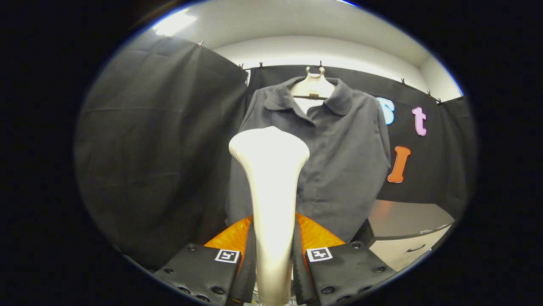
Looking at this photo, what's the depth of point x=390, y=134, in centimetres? around 78.2 centimetres
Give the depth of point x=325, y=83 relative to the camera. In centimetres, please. around 34.8 centimetres
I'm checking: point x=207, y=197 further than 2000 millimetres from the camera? no
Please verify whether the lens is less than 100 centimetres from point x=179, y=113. yes
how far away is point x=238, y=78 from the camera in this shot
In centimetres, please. around 107.7 centimetres
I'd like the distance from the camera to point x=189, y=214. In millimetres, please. around 692 millimetres
